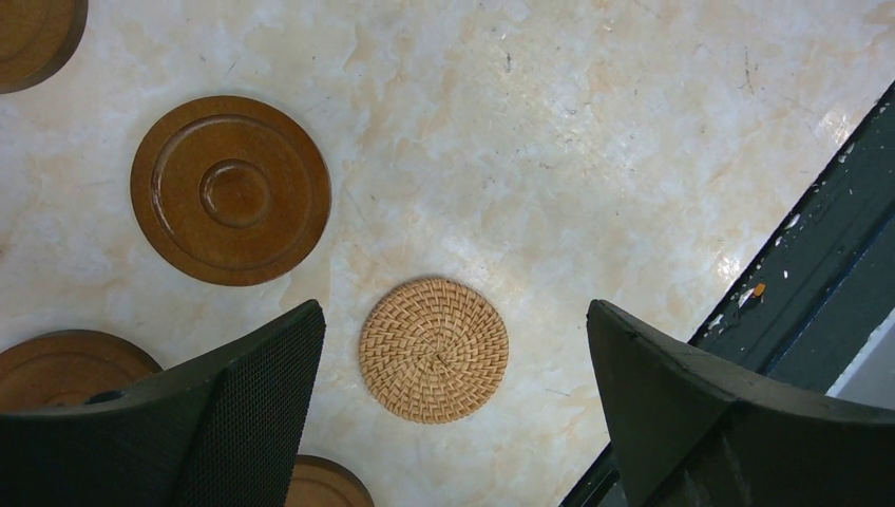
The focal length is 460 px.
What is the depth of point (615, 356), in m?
0.122
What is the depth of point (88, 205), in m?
0.261
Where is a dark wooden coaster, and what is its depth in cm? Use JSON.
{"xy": [70, 364], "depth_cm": 26.3}
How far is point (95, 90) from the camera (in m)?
0.253
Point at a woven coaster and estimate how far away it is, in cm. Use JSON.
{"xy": [433, 337], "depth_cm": 30.0}
